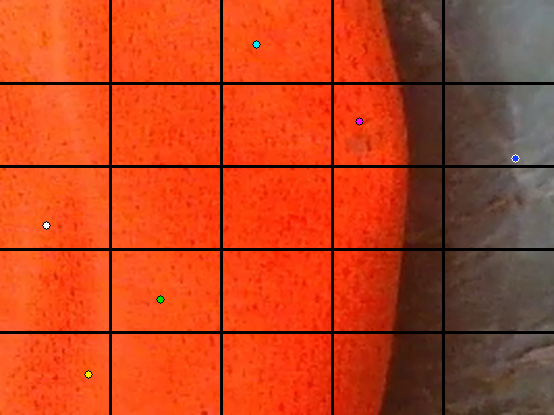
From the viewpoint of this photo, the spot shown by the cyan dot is 3.1 inches away.
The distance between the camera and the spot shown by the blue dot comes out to 3.1 inches.
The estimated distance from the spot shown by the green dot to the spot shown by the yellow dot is 0.8 inches.
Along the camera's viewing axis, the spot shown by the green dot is 3.5 inches out.
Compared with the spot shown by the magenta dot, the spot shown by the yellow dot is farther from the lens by 1.0 inches.
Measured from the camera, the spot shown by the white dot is 4.1 inches away.
